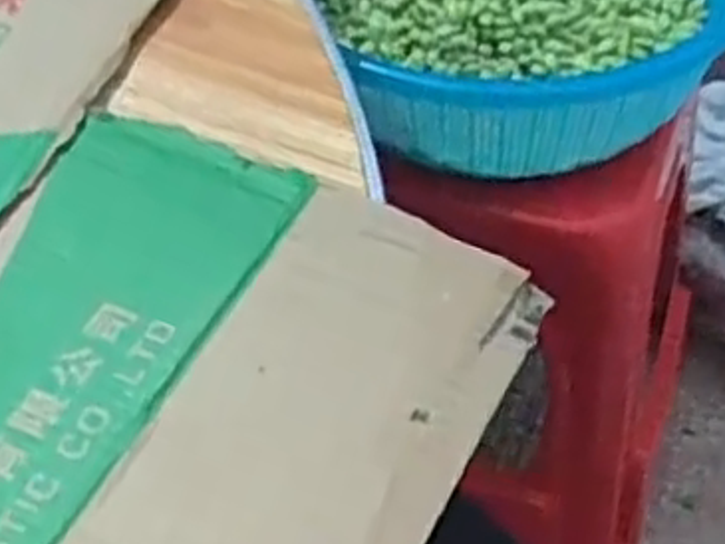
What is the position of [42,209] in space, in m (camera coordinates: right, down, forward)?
(-0.137, -0.027, 0.513)

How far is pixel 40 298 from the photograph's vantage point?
48.3cm

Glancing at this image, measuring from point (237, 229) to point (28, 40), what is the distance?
17.8cm

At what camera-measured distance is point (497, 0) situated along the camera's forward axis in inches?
35.28

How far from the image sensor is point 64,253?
500mm

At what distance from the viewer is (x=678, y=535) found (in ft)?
4.072

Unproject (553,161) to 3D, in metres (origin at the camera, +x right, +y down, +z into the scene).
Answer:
(0.141, -0.081, 0.864)

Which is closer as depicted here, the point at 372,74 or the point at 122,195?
the point at 122,195

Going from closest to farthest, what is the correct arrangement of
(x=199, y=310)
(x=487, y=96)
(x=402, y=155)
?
1. (x=199, y=310)
2. (x=487, y=96)
3. (x=402, y=155)

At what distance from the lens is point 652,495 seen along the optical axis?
1265mm

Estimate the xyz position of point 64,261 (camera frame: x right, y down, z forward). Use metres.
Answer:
(-0.123, -0.004, 0.496)

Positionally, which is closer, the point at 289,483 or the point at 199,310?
the point at 289,483

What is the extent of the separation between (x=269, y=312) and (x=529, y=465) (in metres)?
0.653

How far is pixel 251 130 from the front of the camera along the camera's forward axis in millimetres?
562

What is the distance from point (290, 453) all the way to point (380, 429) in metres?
0.035

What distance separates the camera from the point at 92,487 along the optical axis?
1.407 feet

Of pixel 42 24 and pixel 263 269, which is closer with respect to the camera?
pixel 263 269

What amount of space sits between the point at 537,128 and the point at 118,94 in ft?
1.098

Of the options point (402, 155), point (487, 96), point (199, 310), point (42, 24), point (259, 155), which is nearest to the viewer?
point (199, 310)

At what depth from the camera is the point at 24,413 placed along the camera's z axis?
1.479 ft

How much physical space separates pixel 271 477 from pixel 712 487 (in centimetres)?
95.3

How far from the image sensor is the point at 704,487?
127.4cm

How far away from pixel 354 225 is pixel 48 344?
0.441 feet
